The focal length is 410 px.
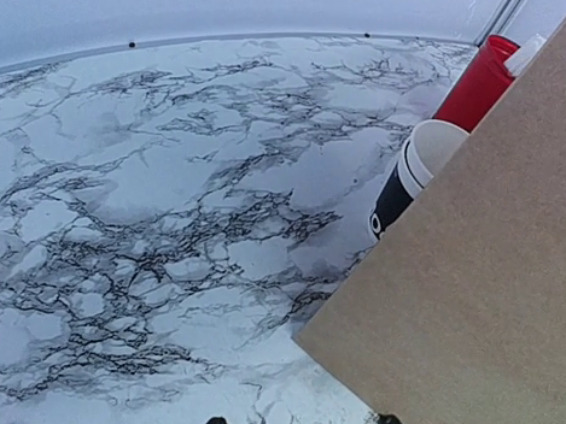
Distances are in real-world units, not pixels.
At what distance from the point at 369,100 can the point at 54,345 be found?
483mm

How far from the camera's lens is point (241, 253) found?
367 millimetres

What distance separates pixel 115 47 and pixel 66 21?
0.082 m

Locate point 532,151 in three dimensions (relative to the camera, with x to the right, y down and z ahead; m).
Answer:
(0.090, -0.023, 0.127)

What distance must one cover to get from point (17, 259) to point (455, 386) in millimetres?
360

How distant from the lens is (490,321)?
0.176 meters

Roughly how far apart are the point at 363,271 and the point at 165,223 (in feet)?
0.689

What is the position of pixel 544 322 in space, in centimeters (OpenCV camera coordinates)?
(11.8, 4.9, 15.3)

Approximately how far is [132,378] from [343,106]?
16.16 inches

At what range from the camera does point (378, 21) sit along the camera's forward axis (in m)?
0.678

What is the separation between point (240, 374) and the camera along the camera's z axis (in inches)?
12.03

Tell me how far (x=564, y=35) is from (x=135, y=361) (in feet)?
1.082

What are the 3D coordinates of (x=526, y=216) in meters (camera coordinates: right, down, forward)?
(0.094, 0.001, 0.138)

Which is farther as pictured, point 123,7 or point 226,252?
point 123,7

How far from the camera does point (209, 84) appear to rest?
1.595ft

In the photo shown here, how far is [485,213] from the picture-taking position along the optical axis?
15.3cm

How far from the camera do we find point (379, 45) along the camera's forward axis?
2.140 feet

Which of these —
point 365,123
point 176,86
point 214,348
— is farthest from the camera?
point 365,123

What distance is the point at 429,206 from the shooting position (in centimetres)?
17.3

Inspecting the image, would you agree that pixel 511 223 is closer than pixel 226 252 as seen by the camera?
Yes

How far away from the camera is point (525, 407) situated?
0.615 ft

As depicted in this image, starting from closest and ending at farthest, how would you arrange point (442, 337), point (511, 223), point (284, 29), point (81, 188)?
point (511, 223) < point (442, 337) < point (81, 188) < point (284, 29)

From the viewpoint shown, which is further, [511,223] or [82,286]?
[82,286]
